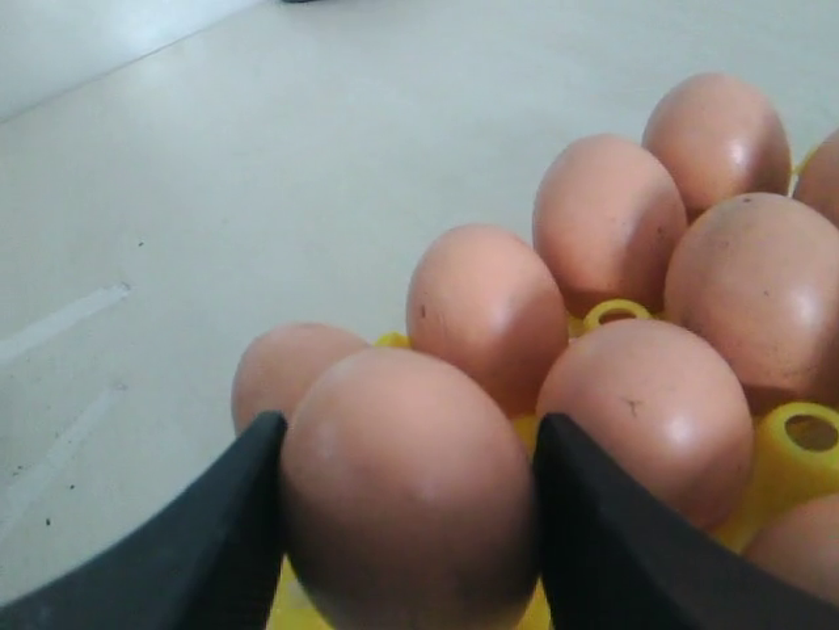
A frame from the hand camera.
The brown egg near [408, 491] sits 3.2 cm from the gripper's fingertips.
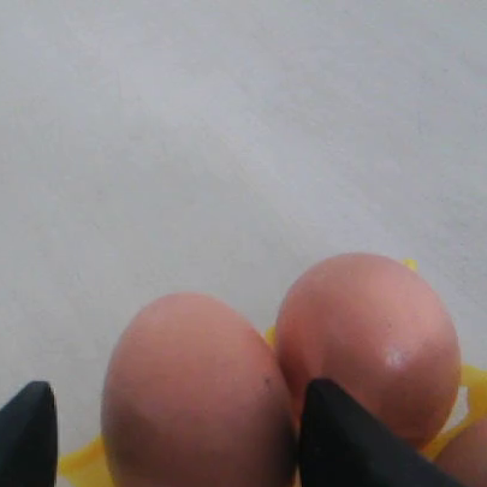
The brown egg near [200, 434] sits 2.0 cm from the gripper's fingertips.
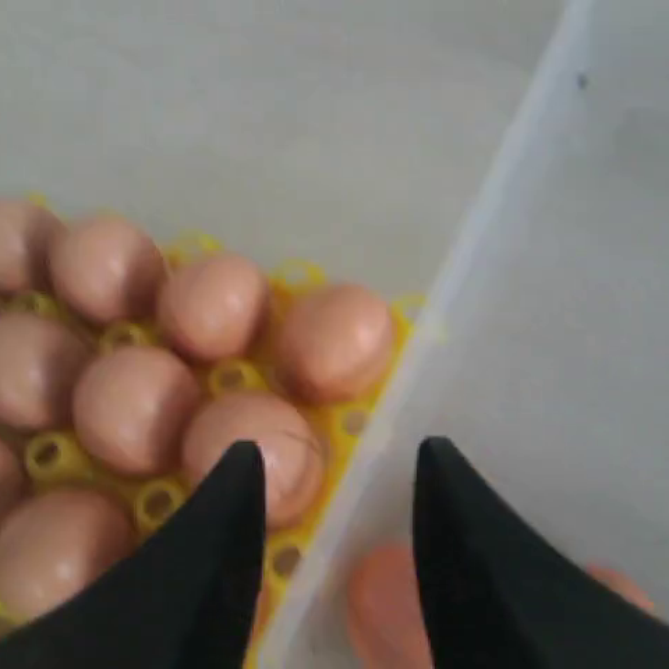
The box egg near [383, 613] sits 10.3 cm from the gripper's fingertips.
